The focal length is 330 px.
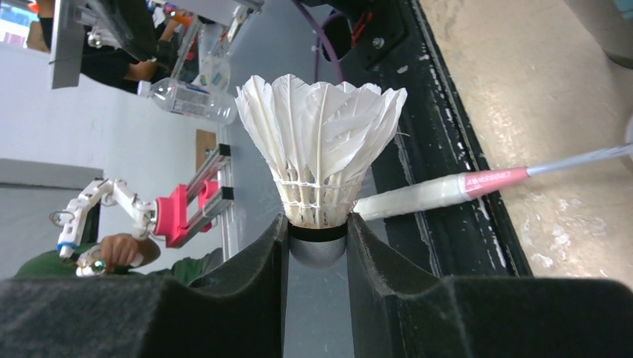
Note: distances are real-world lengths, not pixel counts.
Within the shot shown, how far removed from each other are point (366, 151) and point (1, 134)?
9.353 ft

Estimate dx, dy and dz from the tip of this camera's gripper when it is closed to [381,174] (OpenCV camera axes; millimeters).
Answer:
(69, -26, 224)

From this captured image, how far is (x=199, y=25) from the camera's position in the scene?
4.152 ft

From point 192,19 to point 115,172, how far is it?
1585 mm

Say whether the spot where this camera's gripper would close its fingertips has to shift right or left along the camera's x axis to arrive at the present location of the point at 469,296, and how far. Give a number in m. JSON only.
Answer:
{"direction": "right", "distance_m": 0.017}

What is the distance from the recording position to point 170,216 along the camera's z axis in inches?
35.32

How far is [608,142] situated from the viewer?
220 millimetres

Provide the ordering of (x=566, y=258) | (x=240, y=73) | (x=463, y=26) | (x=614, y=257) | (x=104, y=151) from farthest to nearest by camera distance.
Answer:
1. (x=104, y=151)
2. (x=240, y=73)
3. (x=463, y=26)
4. (x=566, y=258)
5. (x=614, y=257)

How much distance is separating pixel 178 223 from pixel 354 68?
0.687 m

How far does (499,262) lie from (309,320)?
28.1cm

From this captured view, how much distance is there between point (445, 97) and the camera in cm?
32.3

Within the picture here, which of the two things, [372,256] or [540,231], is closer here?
[372,256]

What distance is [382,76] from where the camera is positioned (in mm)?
391

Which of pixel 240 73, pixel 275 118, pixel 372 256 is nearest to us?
pixel 372 256

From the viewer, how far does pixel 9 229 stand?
197.8cm

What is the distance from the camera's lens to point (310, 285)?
0.460 meters

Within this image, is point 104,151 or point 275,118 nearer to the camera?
point 275,118

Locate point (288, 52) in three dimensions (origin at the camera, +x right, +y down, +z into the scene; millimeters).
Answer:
(-61, -237, 581)

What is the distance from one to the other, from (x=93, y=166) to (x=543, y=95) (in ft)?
8.972

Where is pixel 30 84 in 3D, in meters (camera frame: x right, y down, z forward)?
(-2.027, -0.693, 2.228)

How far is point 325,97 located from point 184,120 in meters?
3.036

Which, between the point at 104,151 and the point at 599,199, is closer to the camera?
the point at 599,199

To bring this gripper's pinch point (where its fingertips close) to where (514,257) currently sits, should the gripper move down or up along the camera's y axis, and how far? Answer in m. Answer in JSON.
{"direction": "down", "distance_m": 0.044}

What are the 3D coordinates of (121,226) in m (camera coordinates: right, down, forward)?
(-1.404, 0.294, 2.244)

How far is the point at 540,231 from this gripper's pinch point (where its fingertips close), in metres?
0.197

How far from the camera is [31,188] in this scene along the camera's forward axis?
2.103 m

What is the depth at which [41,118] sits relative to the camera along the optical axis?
219.9cm
